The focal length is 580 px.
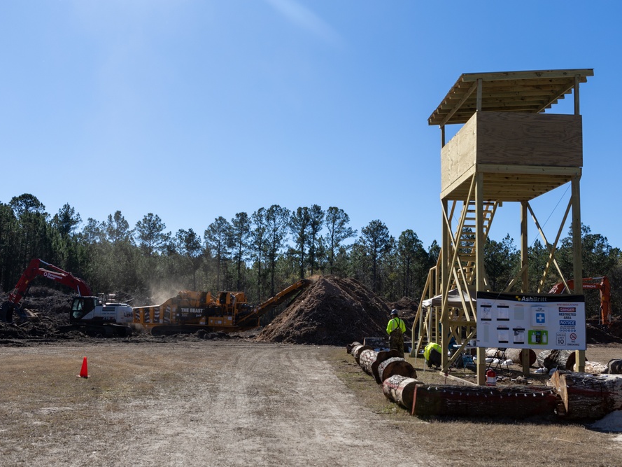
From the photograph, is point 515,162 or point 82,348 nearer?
point 515,162

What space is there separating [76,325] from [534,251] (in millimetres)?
52721

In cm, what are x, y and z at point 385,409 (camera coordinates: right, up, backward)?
(158, -369, -1215)

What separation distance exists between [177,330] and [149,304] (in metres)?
24.1

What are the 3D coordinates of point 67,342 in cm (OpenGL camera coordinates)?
(-1404, -630, -3352)

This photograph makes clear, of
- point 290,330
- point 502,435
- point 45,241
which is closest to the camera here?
point 502,435

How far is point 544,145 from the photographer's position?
15.2 m

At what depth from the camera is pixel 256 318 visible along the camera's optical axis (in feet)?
148

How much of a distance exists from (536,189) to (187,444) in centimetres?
1341

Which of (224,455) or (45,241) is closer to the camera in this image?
(224,455)

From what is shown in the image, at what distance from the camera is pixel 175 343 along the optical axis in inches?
1346

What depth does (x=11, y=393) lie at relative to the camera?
13.1 metres

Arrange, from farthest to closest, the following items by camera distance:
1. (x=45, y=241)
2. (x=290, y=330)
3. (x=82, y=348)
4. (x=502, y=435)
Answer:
(x=45, y=241) → (x=290, y=330) → (x=82, y=348) → (x=502, y=435)

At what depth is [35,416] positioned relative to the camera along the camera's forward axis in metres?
10.6

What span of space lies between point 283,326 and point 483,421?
97.4 ft

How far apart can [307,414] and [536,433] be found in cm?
430

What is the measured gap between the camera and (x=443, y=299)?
1772 cm

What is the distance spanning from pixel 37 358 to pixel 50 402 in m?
11.6

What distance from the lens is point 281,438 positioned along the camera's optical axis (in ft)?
30.5

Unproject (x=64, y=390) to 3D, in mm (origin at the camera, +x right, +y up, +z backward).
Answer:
(-5852, -3715, -13772)

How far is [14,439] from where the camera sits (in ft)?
28.8

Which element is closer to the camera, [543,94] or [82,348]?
[543,94]

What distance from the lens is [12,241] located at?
3043 inches
